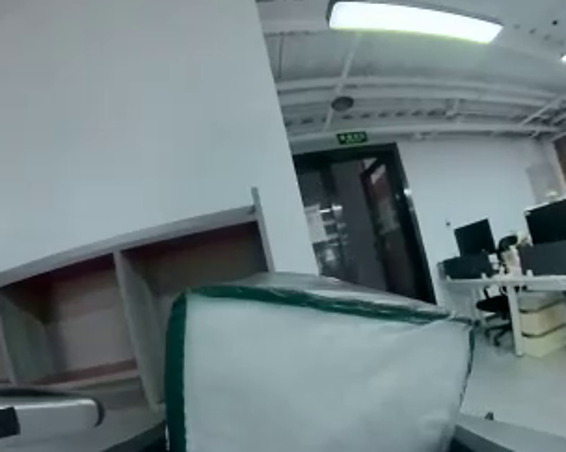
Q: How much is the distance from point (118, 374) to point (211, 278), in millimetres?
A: 258mm
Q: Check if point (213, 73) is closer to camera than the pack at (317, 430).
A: no
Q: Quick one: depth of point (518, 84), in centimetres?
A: 254.8cm
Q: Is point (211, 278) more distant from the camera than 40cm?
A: yes
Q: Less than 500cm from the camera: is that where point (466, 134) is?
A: yes
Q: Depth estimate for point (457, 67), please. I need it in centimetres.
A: 238.0cm
